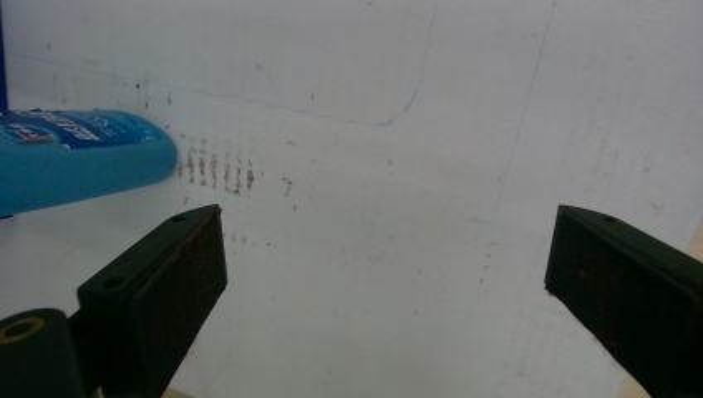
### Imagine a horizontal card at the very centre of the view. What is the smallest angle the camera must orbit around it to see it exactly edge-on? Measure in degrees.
71

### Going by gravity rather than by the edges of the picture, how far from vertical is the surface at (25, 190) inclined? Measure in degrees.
6

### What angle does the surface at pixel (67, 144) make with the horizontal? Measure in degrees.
83

